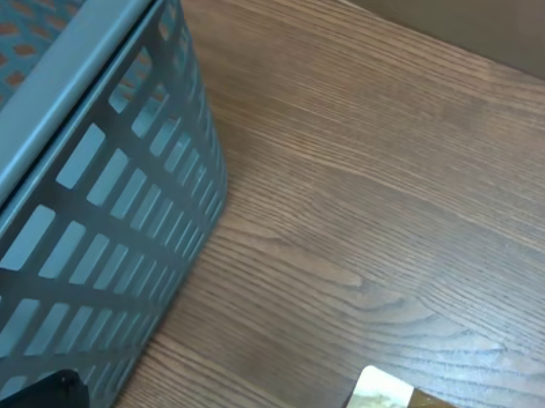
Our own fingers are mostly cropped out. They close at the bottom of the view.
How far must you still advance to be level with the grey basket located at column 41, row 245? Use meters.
Around 0.074 meters.
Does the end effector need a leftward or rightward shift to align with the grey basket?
Left.
